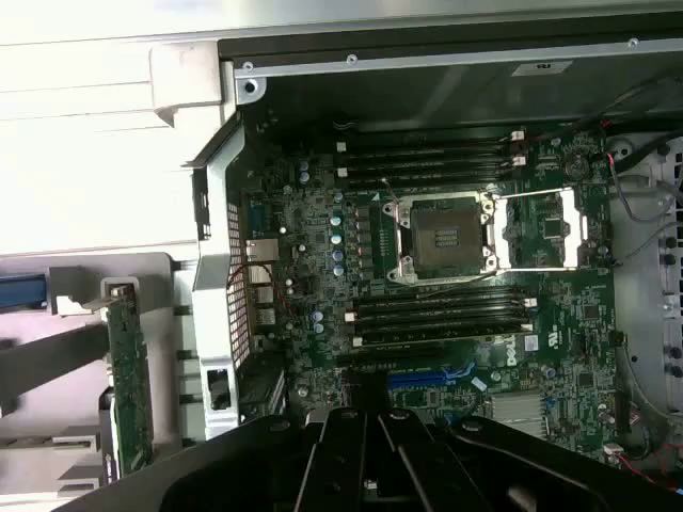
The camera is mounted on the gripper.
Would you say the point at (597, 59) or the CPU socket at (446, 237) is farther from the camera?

the CPU socket at (446, 237)

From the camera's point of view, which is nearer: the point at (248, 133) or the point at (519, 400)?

the point at (248, 133)

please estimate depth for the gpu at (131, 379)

31.4cm

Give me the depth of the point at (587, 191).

35.6cm

